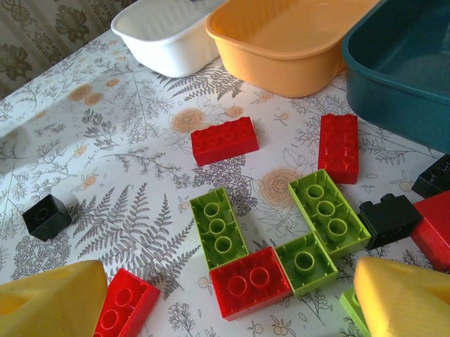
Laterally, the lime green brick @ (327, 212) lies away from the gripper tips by 77 mm to the right.
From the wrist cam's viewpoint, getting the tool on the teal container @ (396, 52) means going up.
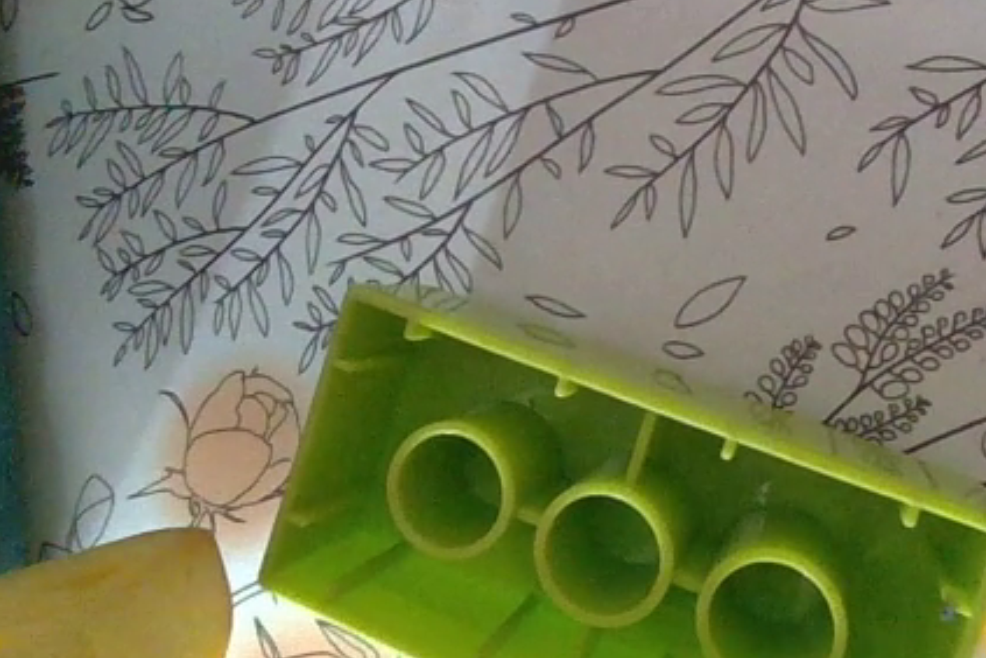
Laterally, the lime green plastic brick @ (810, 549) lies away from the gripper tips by 20 mm to the right.
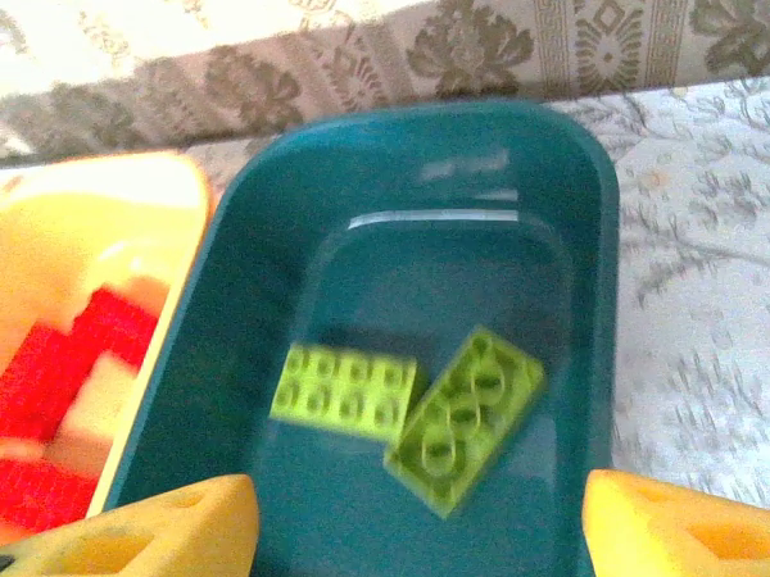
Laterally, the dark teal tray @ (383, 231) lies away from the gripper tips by 16 mm to the left.
